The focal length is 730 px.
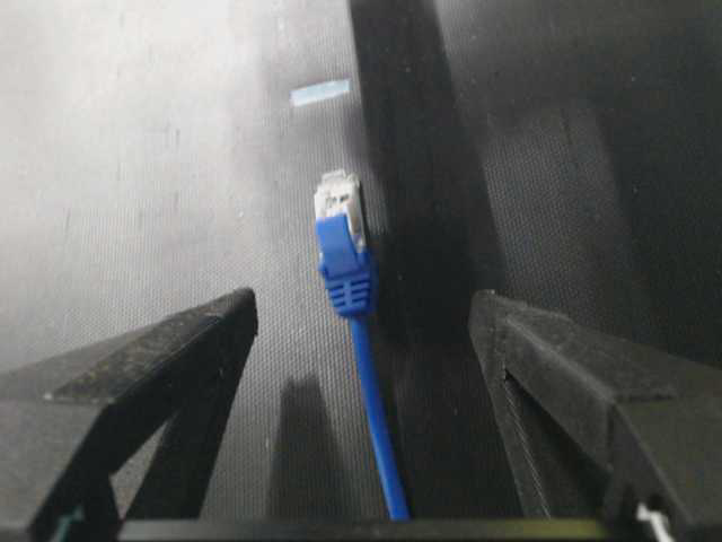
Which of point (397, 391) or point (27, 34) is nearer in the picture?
point (397, 391)

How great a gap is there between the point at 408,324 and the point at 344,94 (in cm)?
7.2

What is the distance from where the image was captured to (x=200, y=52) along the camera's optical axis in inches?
8.91

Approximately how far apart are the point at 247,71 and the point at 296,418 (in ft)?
0.35

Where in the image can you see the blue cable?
(378, 442)

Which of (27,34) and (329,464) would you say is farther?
(27,34)

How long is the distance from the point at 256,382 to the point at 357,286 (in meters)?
0.04

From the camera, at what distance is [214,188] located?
0.20 metres

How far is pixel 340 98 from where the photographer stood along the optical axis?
0.679 feet

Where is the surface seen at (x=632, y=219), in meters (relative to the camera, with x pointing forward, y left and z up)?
(0.174, -0.065, 0.015)

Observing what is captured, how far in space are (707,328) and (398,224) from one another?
7.5 centimetres

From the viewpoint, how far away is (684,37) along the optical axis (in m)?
0.19

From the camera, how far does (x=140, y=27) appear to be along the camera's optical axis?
0.776ft

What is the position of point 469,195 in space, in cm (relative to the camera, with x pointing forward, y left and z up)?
(18.6, -2.9, 2.2)

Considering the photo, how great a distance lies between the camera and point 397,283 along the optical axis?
18.1cm

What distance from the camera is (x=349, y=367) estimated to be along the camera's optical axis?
0.572 ft

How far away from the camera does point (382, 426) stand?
0.527 ft

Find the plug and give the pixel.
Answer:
[340, 203]
